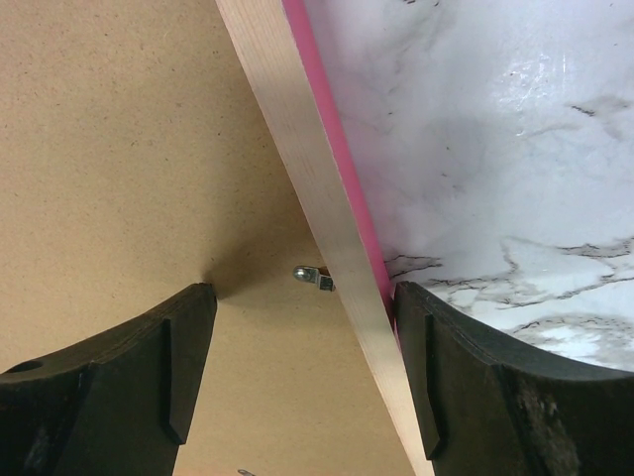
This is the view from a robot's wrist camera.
Operator: Give me the depth of the spot at [557, 253]. Answer in millimetres. No need to be exact.
Robot: 133 mm.
Operator: For this image, determine the depth of the spot at [154, 362]. Answer in millimetres. No need to be exact.
Robot: 95 mm.
Operator: what depth is the spot at [246, 373] at
Answer in millimetres. No need to be exact.
Robot: 191 mm.
Operator: At what distance from the camera does the spot at [102, 219] appear? Answer in millimetres. No need to be exact.
Robot: 146 mm.
Operator: Depth-wise, the spot at [356, 417] or the spot at [60, 127]: which comes first?
Robot: The spot at [60, 127].
